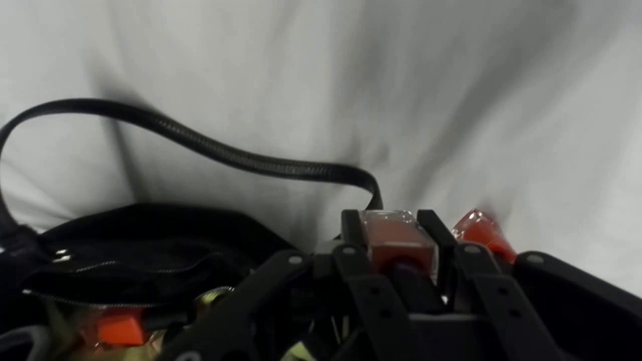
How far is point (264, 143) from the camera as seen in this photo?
279mm

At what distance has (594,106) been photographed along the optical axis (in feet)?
0.820

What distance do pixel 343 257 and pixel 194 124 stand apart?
197 mm

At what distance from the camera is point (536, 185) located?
0.281 meters

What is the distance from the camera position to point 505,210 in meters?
0.293

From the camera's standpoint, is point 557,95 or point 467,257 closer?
point 467,257

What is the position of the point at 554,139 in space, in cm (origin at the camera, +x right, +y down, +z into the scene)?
(16.5, -3.1, 26.3)

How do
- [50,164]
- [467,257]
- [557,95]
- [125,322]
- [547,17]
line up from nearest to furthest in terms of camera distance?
[467,257] < [547,17] < [557,95] < [125,322] < [50,164]

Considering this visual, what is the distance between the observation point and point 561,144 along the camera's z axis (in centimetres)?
26.4

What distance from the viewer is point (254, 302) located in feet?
0.322

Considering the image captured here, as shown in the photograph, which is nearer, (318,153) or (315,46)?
(315,46)

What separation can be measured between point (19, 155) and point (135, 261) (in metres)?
0.157

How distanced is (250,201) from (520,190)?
0.213 m

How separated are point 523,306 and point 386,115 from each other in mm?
189

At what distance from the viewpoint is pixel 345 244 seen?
13.0 cm

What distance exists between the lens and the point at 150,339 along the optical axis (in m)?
0.291

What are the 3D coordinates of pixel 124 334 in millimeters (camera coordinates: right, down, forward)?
(-152, 116, 282)

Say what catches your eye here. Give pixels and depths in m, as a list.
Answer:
- pink-red bottle (398, 241): 0.135 m
